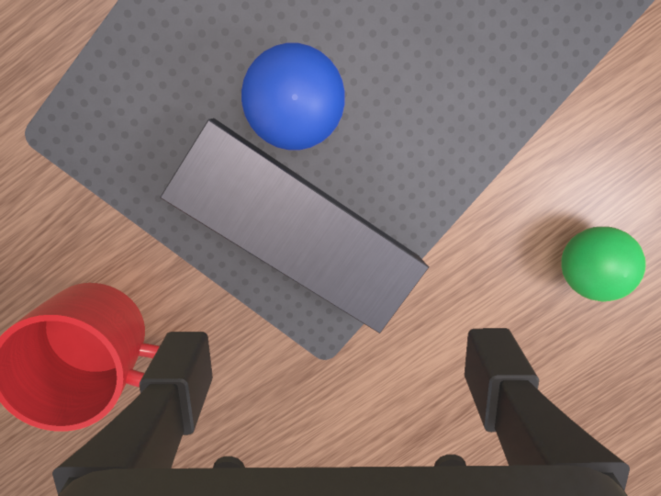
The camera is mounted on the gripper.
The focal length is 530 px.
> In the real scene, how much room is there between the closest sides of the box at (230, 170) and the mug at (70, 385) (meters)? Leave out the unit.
0.084
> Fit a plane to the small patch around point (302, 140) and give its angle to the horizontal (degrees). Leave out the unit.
56
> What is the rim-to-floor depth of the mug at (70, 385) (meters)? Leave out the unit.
0.068
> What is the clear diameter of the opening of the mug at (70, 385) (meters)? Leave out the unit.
0.074
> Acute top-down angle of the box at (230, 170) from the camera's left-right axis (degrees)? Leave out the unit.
35
